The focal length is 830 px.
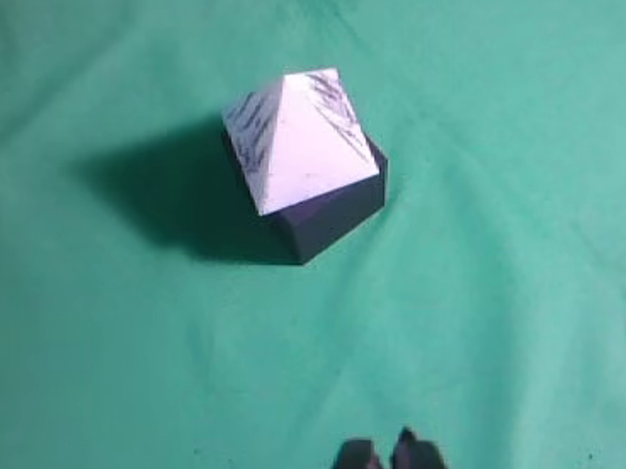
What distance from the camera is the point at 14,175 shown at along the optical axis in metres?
0.48

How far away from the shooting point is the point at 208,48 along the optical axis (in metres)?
0.50

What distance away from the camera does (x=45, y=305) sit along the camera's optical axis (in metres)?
0.45

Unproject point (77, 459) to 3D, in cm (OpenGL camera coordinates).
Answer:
(-11.4, -11.0, -42.0)

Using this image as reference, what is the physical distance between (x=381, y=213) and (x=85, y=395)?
17.9 centimetres

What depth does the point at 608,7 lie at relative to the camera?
0.50 meters

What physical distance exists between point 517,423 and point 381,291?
9.7 cm

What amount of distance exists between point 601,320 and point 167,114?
26.5 cm

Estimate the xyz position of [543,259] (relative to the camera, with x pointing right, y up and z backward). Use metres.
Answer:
(0.124, -0.013, -0.440)

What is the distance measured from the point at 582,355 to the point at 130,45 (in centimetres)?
31.2

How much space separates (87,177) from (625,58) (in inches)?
12.47

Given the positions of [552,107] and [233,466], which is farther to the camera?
[552,107]

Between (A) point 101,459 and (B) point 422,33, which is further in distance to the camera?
(B) point 422,33

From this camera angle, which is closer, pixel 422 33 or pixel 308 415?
pixel 308 415

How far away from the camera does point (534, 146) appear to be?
465 mm

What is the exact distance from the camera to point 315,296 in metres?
0.44

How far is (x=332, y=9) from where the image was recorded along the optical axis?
504mm

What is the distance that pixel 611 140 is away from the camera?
1.526ft

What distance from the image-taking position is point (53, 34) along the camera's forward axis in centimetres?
51.0

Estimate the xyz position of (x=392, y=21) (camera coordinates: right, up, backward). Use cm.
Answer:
(4.7, 12.7, -49.9)

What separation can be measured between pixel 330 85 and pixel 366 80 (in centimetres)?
10.8
